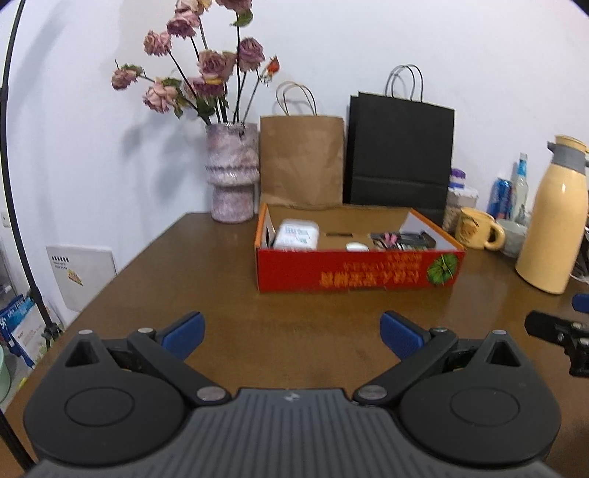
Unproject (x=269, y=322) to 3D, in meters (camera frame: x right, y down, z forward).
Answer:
(-0.031, 0.105, 0.336)

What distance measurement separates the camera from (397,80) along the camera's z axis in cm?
63.3

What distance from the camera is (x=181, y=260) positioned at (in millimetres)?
483

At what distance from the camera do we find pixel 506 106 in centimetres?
62.0

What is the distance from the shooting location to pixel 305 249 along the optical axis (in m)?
0.373

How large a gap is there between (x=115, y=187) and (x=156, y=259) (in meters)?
0.491

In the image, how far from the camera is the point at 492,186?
728 mm

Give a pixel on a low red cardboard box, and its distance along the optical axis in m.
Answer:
(353, 270), 0.389 m

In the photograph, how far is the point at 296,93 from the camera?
66.2 cm

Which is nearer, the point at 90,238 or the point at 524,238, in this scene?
the point at 524,238

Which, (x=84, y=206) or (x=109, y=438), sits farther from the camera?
(x=84, y=206)

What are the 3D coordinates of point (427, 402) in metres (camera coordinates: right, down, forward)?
(0.032, 0.038, 0.051)

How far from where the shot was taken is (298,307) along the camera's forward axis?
36.8 cm

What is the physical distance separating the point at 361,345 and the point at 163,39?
702 mm

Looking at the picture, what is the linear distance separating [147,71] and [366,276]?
81.5 centimetres

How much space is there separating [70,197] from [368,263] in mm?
1045

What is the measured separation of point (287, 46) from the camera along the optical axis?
0.608m

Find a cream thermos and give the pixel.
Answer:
(553, 217)

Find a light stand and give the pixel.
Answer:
(7, 186)

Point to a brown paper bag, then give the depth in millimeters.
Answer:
(302, 162), 666 millimeters

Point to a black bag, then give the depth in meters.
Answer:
[399,155], 0.604 meters

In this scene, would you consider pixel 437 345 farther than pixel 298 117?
No

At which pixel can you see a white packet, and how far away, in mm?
(296, 235), 430 mm
